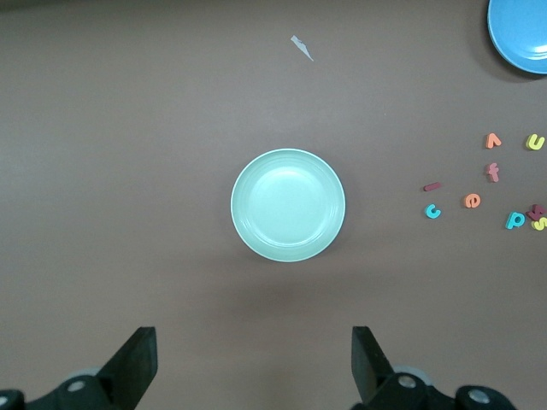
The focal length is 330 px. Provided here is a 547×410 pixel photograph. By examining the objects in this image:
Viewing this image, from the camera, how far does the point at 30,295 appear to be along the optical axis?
0.632m

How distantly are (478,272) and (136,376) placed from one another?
633 millimetres

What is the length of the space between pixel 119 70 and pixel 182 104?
0.418ft

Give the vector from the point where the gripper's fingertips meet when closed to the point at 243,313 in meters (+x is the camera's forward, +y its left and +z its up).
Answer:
(0.456, 0.052, -0.134)

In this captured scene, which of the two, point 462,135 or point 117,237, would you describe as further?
point 117,237

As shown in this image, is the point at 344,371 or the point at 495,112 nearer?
the point at 495,112

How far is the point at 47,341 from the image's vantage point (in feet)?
2.101

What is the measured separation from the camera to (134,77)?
0.582 m

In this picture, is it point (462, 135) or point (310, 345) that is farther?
point (310, 345)

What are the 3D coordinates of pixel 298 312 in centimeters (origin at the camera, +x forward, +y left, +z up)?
(61.7, -4.2, -19.3)

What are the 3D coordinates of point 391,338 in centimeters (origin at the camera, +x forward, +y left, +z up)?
(61.6, -21.6, -24.3)

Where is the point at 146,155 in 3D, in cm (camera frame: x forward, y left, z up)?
(59.6, 23.4, 9.6)

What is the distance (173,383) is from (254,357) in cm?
17.0

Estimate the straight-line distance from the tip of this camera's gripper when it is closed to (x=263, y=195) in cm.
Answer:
43.4

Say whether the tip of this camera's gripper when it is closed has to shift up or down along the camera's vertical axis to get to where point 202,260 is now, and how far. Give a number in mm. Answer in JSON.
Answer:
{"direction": "down", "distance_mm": 33}

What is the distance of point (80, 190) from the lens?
607 mm

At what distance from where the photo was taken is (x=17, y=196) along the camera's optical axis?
24.11 inches

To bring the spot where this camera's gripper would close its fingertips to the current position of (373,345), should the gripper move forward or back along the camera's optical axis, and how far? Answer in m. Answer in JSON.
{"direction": "back", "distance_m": 0.035}

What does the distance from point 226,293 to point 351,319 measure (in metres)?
0.239

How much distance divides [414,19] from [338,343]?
0.591 m

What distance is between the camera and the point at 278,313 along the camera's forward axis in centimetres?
61.9

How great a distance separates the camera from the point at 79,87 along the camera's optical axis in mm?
587

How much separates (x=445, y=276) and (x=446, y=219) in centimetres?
10.6

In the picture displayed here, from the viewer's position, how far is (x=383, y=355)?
12.2 centimetres

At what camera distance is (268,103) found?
0.580 meters
